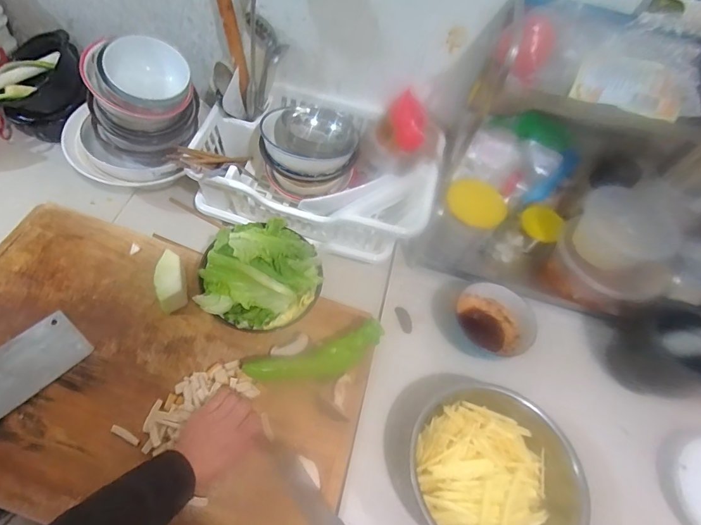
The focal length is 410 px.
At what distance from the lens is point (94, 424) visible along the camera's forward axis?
553 mm

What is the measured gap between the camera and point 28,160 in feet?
2.660

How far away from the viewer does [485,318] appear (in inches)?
29.78

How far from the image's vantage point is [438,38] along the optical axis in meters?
0.717

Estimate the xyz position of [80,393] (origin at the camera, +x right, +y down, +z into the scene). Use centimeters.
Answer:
(-41.3, 20.1, 57.5)

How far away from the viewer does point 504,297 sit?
0.756 meters

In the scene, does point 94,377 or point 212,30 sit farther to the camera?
point 212,30

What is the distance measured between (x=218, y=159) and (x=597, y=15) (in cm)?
60.8

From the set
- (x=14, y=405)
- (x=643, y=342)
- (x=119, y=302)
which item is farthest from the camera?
(x=643, y=342)

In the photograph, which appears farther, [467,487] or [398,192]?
[398,192]

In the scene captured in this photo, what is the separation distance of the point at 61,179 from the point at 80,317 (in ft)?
1.146

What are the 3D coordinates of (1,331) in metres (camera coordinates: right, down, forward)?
(-0.566, 0.112, 0.596)

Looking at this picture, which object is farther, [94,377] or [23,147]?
[23,147]

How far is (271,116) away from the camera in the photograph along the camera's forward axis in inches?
28.88

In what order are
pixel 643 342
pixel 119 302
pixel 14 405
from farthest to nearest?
pixel 643 342, pixel 119 302, pixel 14 405

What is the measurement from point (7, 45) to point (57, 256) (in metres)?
0.500

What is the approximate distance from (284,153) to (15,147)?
625 millimetres

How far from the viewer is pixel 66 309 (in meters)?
0.637

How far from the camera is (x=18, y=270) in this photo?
2.158ft

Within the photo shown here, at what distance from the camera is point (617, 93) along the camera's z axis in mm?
580

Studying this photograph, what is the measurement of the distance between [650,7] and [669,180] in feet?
0.889

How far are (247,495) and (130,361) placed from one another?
0.274 m

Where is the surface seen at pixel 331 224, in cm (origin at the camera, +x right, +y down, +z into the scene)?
(-3.7, -6.8, 71.3)
